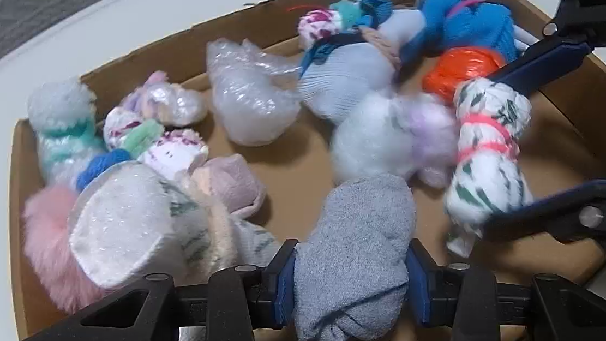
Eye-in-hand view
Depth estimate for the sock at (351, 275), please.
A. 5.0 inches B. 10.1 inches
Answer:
A.
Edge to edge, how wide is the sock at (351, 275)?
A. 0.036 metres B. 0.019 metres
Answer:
A.
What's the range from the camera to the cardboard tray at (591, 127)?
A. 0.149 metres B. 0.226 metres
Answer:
B.
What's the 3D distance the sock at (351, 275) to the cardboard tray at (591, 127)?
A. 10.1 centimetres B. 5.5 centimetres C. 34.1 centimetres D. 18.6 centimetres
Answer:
D.
